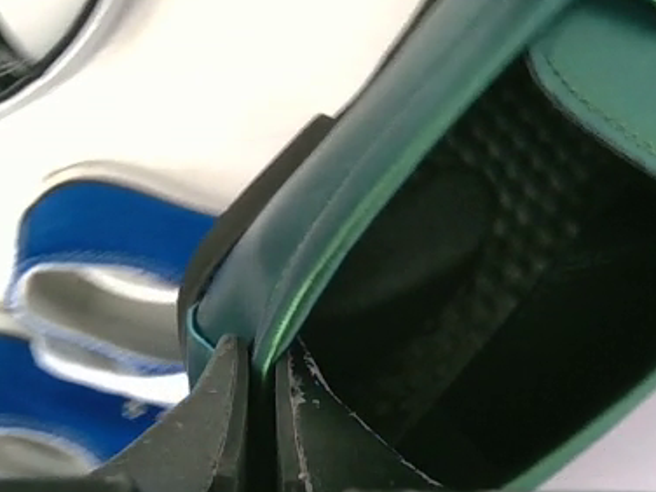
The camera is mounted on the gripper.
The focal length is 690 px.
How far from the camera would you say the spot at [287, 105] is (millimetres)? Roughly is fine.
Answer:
About 302mm
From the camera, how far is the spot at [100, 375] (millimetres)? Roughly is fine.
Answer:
About 260mm
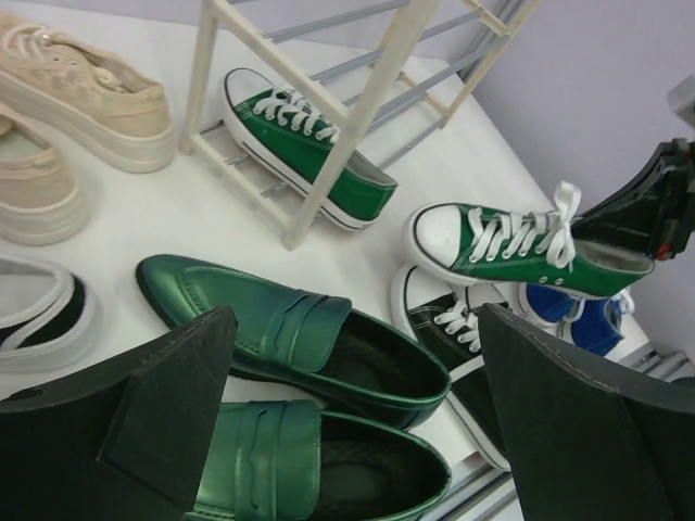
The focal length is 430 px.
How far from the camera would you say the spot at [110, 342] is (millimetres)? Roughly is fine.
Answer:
About 367mm
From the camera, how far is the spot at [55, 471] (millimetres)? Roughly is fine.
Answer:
About 63mm
